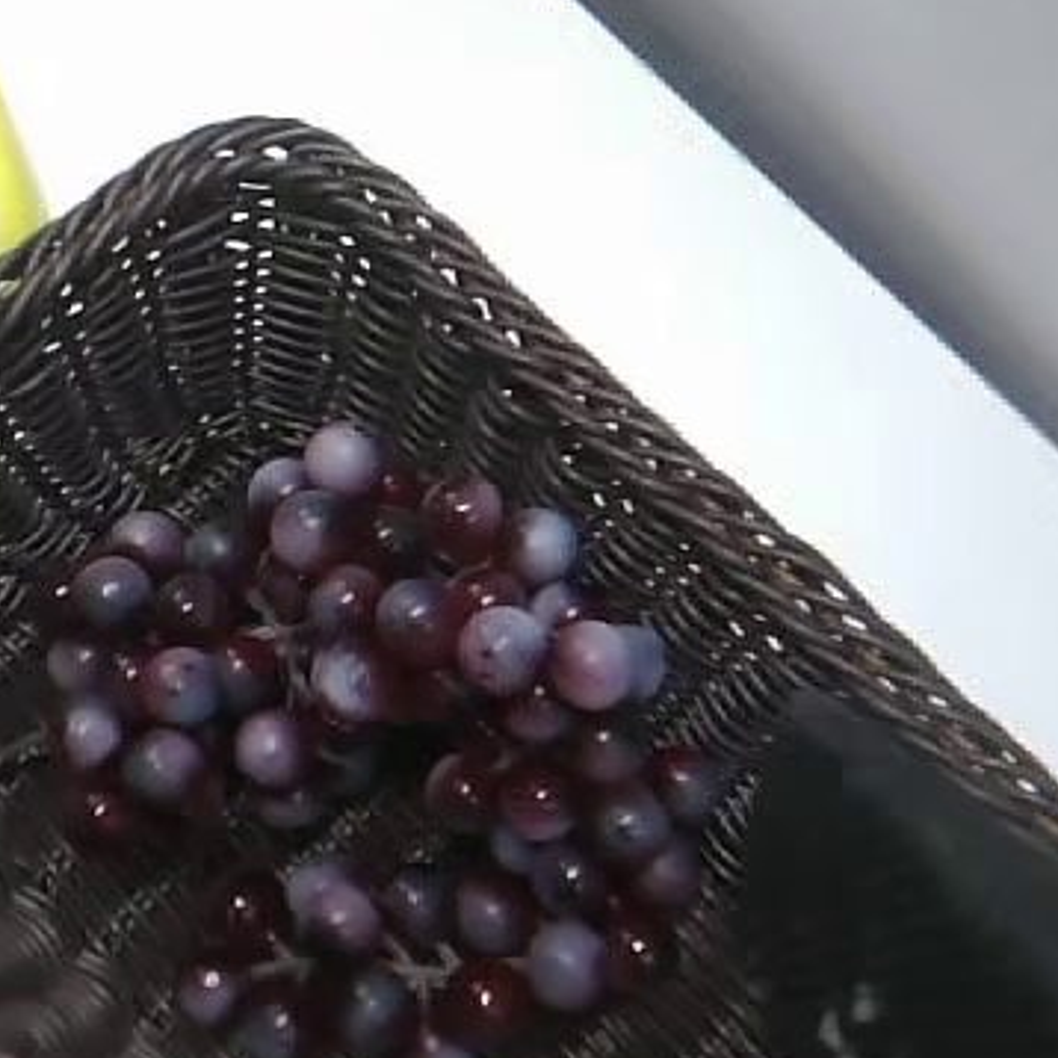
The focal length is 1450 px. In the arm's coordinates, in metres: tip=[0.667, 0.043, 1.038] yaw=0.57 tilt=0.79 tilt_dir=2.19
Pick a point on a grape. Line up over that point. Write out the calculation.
Grape: at (503, 639)
Spot straight below the gripper: (396, 983)
Error right in the picture ≈ 0.024 m
Error up in the picture ≈ 0.064 m
Picture right, in the arm's axes = (cos(yaw), sin(yaw)) = (cos(0.57), sin(0.57)) = (0.842, 0.540)
Picture up, in the arm's axes = (-sin(yaw), cos(yaw)) = (-0.540, 0.842)
Move = error right × picture right + error up × picture up = 0.024 × (0.842, 0.540) + 0.064 × (-0.540, 0.842) = (-0.014, 0.067) m
Target = tip + move = (0.667, 0.043) + (-0.014, 0.067) = (0.653, 0.110) m
Length of the move = √((-0.014)² + 0.067²) = 0.068 m
Lined up already (within 0.02 m)? 0.068 ≥ 0.02, so no
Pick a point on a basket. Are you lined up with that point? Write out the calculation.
Basket: at (246, 291)
Spot straight below the gripper: (396, 983)
Error right in the picture ≈ -0.032 m
Error up in the picture ≈ 0.161 m
Picture right, in the arm's axes = (cos(yaw), sin(yaw)) = (cos(0.57), sin(0.57)) = (0.842, 0.540)
Picture up, in the arm's axes = (-sin(yaw), cos(yaw)) = (-0.540, 0.842)
Move = error right × picture right + error up × picture up = -0.032 × (0.842, 0.540) + 0.161 × (-0.540, 0.842) = (-0.114, 0.118) m
Target = tip + move = (0.667, 0.043) + (-0.114, 0.118) = (0.553, 0.161) m
Length of the move = √((-0.114)² + 0.118²) = 0.164 m
Lined up (within 0.02 m)? 0.164 ≥ 0.02, so no
